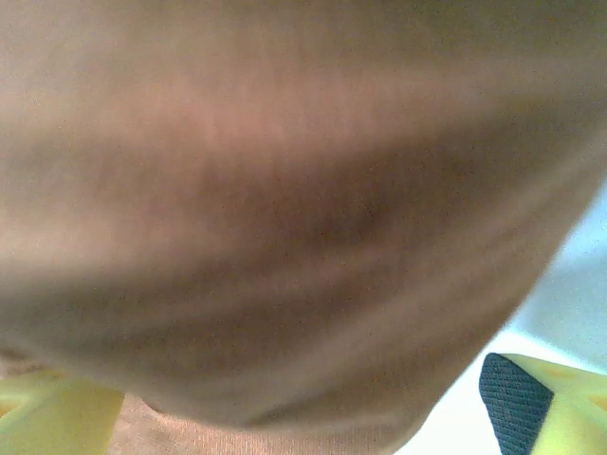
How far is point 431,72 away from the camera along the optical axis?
0.099 meters

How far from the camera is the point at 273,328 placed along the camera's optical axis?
0.103 m

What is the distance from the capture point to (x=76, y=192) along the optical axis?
0.306 ft

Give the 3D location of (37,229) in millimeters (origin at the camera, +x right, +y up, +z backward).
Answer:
(-67, 0, -92)

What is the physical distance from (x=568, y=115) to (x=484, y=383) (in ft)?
0.241

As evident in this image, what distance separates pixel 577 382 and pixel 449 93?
0.073 metres

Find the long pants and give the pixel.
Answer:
[285,218]

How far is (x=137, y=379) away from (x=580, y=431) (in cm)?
9.8

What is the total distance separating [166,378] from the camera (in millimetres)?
99

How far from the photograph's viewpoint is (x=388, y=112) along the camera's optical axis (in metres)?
0.099

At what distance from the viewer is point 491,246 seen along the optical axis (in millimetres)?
106

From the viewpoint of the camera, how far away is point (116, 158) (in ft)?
0.309

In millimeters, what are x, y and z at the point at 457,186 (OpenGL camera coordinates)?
(43, 13, -104)

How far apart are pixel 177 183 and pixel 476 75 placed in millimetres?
84

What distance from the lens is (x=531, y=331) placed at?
0.354ft
